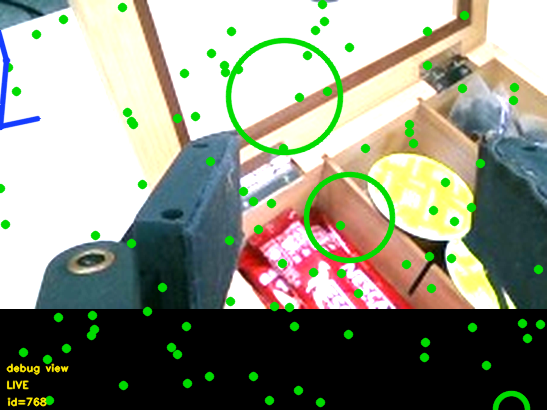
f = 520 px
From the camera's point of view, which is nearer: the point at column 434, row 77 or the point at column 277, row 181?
The point at column 277, row 181 is in front.
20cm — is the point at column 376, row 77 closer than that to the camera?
Nope.
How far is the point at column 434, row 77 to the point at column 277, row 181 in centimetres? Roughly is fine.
12cm
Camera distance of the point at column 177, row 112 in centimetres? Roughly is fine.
Its depth is about 21cm.
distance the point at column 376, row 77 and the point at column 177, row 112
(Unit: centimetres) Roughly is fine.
About 11cm, straight-line.
